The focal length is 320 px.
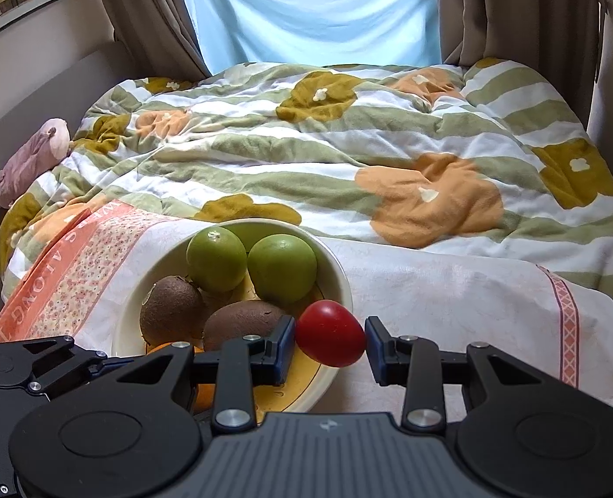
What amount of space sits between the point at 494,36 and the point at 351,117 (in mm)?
578

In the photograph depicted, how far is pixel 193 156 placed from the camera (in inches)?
33.14

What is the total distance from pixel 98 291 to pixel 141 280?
0.368 ft

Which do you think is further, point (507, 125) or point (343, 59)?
point (343, 59)

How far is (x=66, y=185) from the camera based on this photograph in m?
0.851

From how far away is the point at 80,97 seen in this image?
43.19 inches

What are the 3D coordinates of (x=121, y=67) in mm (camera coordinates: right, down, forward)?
(-965, -919, 1275)

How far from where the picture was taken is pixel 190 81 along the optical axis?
1.420m

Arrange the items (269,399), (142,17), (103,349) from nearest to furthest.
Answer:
(269,399) → (103,349) → (142,17)

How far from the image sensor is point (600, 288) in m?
0.331

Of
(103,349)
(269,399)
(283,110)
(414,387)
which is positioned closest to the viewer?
(414,387)

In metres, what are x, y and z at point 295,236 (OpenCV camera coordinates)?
(-0.009, -0.010, 0.251)

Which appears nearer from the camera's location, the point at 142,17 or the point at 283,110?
the point at 283,110

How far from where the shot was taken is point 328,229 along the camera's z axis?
0.558 m

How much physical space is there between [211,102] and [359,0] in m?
0.748

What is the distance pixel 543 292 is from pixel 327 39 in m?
1.382

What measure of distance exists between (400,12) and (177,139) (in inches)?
39.14

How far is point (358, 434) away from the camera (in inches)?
2.09

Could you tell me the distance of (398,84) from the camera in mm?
863

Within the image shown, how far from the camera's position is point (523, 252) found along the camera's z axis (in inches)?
16.97

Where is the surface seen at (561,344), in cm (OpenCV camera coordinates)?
(19.0, 7.3, 18.1)

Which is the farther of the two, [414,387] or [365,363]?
[365,363]

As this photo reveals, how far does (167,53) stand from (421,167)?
1.403m
